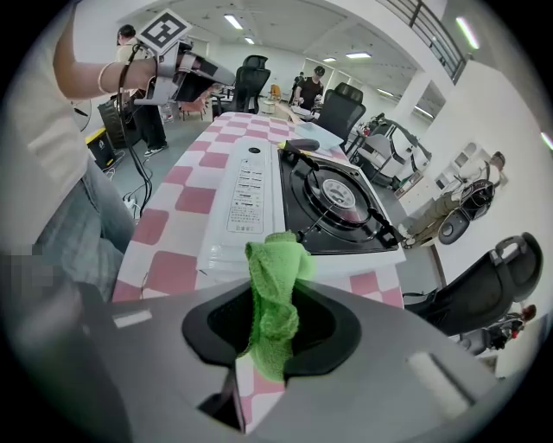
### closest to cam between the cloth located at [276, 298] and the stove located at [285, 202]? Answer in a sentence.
Comparing the cloth located at [276, 298] and the stove located at [285, 202], the smaller distance from the camera belongs to the cloth.

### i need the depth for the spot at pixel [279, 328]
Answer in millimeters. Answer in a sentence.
Relative to the camera, the spot at pixel [279, 328] sits at a depth of 68 millimetres.

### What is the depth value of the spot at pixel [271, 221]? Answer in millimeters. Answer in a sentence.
From the lens, the spot at pixel [271, 221] is about 147 millimetres away.

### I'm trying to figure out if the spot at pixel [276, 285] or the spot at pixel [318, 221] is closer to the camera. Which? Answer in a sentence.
Comparing how far the spot at pixel [276, 285] and the spot at pixel [318, 221] are from the camera, the nearer is the spot at pixel [276, 285].

